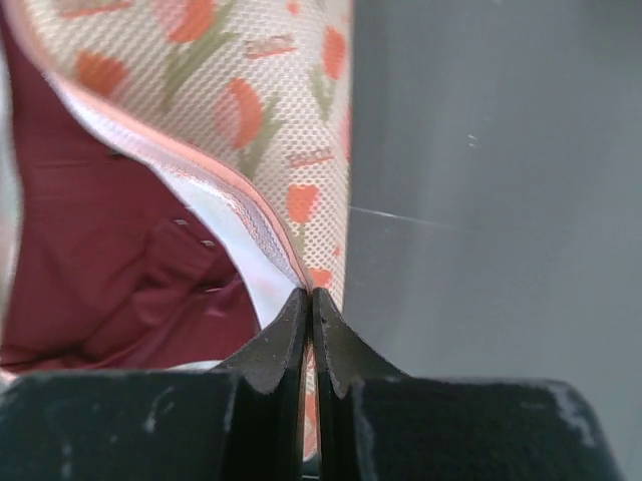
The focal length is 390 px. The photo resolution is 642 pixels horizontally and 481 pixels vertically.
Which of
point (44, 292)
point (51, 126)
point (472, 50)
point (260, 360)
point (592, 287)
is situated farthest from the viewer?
point (592, 287)

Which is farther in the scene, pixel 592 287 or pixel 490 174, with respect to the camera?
pixel 592 287

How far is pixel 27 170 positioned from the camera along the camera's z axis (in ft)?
0.667

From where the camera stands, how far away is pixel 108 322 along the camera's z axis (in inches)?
9.13

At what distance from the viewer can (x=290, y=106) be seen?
0.590 feet

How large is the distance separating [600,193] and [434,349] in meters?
0.158

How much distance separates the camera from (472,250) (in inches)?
10.63

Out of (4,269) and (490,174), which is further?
(490,174)

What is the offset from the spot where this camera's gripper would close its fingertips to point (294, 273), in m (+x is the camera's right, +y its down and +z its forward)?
(-0.006, -0.009, -0.002)

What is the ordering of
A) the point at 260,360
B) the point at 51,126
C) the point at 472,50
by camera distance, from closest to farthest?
the point at 260,360 < the point at 51,126 < the point at 472,50

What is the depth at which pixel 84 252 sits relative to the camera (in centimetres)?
22.1

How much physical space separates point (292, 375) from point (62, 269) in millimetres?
204

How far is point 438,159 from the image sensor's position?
10.10 inches

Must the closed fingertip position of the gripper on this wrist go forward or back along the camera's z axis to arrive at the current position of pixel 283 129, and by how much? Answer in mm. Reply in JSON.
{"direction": "forward", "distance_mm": 30}

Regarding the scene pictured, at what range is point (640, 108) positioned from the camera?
260 mm

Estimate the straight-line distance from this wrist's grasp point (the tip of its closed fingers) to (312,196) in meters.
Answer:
0.054

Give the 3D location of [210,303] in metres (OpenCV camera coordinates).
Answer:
(-0.063, 0.034, 0.224)

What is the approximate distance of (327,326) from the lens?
10.3cm

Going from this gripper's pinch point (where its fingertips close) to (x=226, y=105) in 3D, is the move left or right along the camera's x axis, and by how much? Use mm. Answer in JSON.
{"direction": "left", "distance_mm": 39}

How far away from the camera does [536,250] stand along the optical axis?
27.4 cm

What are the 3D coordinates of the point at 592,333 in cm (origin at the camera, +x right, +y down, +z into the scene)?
(20.3, 6.7, 29.0)

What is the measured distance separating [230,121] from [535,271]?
229 millimetres

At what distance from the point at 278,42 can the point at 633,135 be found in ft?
0.812

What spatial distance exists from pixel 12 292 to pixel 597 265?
376mm

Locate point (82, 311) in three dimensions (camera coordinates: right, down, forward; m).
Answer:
(-0.138, 0.039, 0.226)

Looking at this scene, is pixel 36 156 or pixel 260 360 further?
pixel 36 156

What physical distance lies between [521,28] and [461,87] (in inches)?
2.03
